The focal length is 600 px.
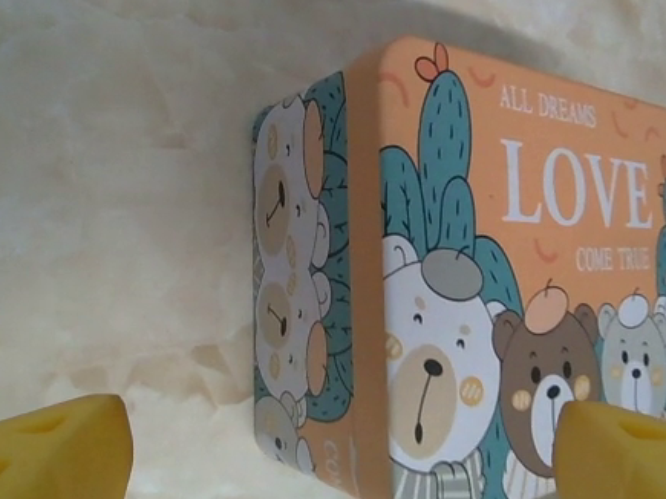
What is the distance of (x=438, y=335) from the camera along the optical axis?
157 mm

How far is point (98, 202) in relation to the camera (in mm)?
180

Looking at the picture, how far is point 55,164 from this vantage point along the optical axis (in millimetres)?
173

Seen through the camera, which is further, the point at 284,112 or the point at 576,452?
the point at 284,112

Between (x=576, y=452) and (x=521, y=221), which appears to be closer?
(x=576, y=452)

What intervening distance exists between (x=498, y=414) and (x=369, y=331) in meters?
0.046

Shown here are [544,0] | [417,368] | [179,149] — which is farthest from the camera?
[544,0]

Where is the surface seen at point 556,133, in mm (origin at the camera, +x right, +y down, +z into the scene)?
(72, -37, 191)

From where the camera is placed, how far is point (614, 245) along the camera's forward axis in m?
0.207

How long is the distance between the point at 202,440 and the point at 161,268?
0.185ft

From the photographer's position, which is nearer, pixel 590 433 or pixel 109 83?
pixel 590 433

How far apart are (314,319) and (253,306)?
0.040m

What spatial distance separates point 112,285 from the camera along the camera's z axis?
0.182 m

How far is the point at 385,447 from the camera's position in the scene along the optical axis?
14.7 centimetres

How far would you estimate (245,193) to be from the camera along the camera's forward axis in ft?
0.683

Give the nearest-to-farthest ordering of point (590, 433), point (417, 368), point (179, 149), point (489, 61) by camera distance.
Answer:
point (590, 433) < point (417, 368) < point (489, 61) < point (179, 149)

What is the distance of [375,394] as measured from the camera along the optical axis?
0.150 meters

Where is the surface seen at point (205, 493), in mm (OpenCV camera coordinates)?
(-40, 77, 196)

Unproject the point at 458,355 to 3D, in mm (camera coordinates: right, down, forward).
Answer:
(33, 28, 161)

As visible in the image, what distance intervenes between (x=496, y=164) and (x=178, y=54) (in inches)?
4.28

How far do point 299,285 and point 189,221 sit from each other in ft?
0.144

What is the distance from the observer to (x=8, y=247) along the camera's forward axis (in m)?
0.166

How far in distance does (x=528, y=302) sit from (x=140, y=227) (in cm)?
12.0
